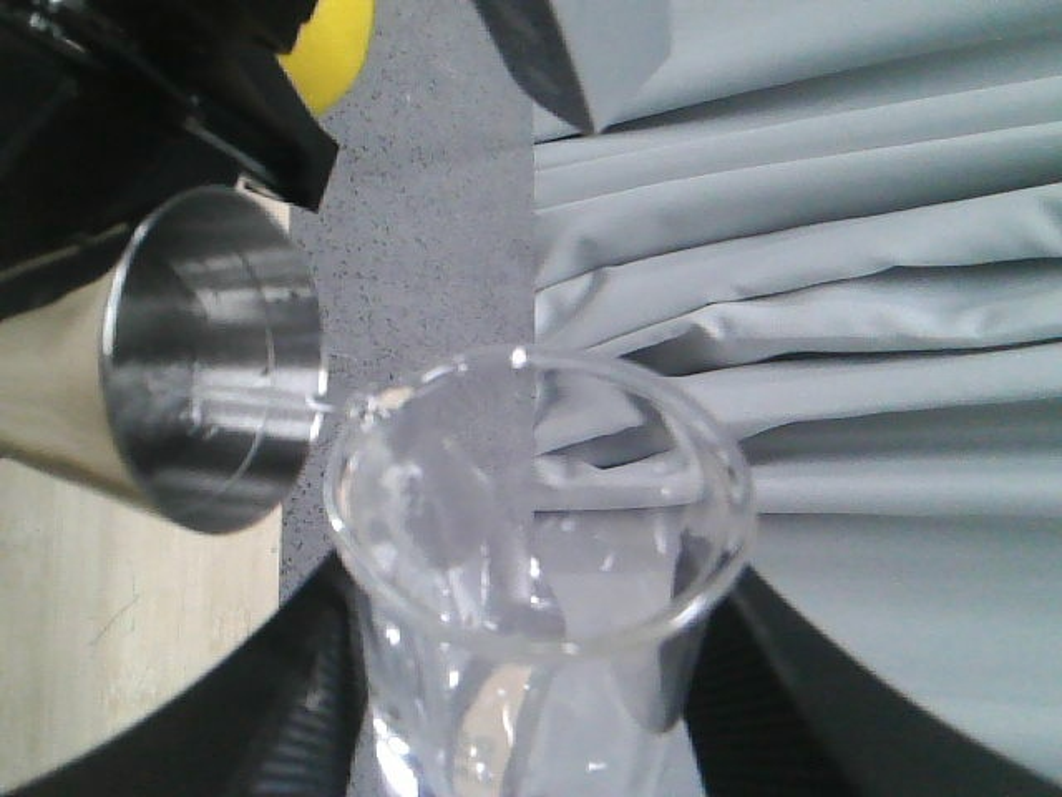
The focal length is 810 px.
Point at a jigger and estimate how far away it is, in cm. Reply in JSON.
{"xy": [160, 386], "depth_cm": 12.2}
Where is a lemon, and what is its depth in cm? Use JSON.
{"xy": [322, 65], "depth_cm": 25.6}
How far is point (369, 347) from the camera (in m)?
0.404
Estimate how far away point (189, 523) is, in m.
0.108
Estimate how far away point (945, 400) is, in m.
0.498
